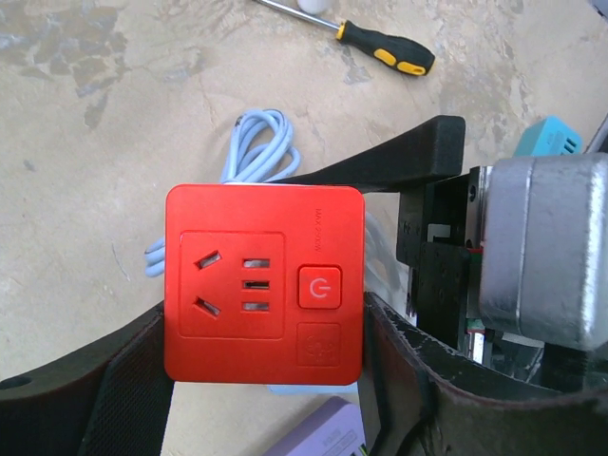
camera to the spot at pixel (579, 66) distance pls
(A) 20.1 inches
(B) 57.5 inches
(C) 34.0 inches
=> (A)
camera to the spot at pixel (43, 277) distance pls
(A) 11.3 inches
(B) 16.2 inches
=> (A)
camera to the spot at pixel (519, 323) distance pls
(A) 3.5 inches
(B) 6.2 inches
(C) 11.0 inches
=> (A)
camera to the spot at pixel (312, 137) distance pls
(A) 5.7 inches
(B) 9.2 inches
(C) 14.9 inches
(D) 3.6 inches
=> (C)
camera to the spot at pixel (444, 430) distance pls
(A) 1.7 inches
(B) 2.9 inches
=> (B)
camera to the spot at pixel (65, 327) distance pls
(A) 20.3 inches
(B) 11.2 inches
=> (B)
